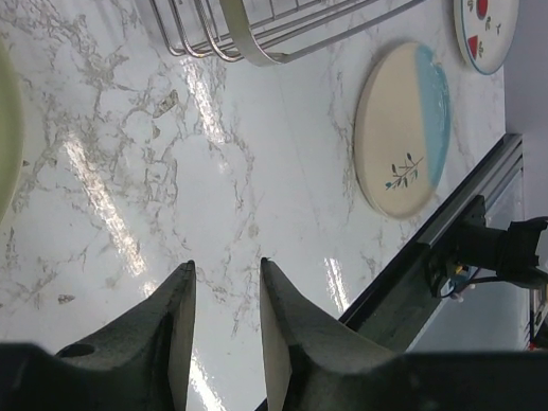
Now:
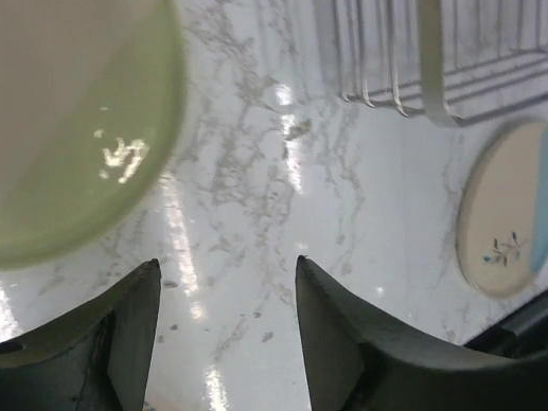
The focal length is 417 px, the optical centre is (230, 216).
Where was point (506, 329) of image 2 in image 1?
[421, 242]
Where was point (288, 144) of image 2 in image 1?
[158, 122]
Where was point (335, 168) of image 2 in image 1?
[216, 134]
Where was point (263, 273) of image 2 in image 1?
[166, 259]
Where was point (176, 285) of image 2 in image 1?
[73, 297]
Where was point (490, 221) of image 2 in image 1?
[384, 149]
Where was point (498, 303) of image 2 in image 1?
[408, 221]
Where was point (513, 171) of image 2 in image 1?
[395, 95]
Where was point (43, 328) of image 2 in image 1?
on the gripper
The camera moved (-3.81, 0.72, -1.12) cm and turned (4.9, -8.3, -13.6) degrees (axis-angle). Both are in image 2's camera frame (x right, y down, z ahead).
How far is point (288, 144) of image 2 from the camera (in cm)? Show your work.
Match in image 1: (158, 122)
Lens distortion: small
Without the rotation = (158, 122) rotated by (-4.9, 8.3, 13.6) degrees = (238, 153)
Parallax in x = 238 − 288 = -50 px
Pixels from centre = 238 − 230 = 8 px
Depth = (focal length × move right − pixels from centre × move ahead) ÷ parallax = (417 × (-3.81) − 8 × (-1.12)) ÷ (-50) = (-1588.77 − (-8.96)) ÷ (-50) = -1579.81 ÷ (-50) = 31.6 cm
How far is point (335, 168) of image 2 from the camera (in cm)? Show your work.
Match in image 1: (216, 134)
Lens distortion: small
Without the rotation = (216, 134) rotated by (-4.9, 8.3, 13.6) degrees = (291, 176)
Parallax in x = 291 − 335 = -44 px
Pixels from centre = 291 − 230 = 61 px
Depth = (focal length × move right − pixels from centre × move ahead) ÷ parallax = (417 × (-3.81) − 61 × (-1.12)) ÷ (-44) = (-1588.77 − (-68.32)) ÷ (-44) = -1520.45 ÷ (-44) = 34.6 cm
